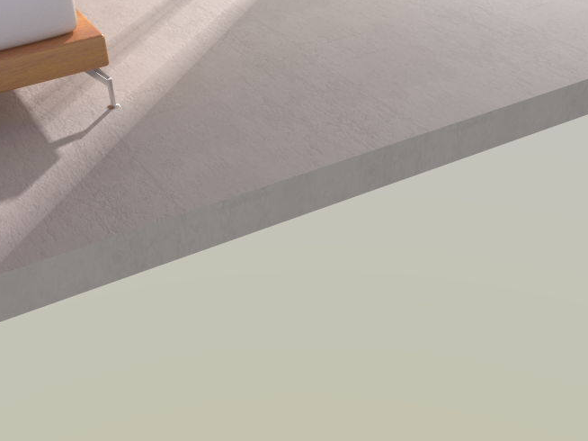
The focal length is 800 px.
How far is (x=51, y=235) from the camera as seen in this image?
2.55m

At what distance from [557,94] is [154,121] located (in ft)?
5.34

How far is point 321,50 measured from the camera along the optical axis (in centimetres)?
367

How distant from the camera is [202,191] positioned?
2.74 m

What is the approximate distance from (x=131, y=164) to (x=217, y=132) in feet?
1.20

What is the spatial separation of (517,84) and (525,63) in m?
0.21

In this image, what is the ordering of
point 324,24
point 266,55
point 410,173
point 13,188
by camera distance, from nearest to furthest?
point 13,188
point 410,173
point 266,55
point 324,24

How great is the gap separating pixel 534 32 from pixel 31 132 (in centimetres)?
228

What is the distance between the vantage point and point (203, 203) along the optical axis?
8.78 ft

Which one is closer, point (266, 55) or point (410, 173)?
point (410, 173)

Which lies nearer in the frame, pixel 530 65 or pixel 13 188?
pixel 13 188

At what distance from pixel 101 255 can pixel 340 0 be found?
2214 mm

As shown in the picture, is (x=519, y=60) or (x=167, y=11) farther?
(x=167, y=11)

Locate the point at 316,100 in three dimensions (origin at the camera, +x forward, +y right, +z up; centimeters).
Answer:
(327, 9, 48)

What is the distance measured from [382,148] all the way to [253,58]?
963 millimetres

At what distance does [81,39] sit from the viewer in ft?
10.1

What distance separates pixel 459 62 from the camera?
3.52m

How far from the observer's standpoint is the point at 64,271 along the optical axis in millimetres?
2504

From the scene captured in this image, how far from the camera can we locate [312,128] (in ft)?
10.1

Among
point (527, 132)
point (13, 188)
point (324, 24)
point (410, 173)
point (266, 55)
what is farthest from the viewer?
point (324, 24)

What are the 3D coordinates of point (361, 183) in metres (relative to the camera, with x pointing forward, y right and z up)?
(2.99, 0.25, 0.14)

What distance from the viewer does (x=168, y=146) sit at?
3.00 meters

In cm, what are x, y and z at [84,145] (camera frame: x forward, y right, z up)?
(302, -80, 29)
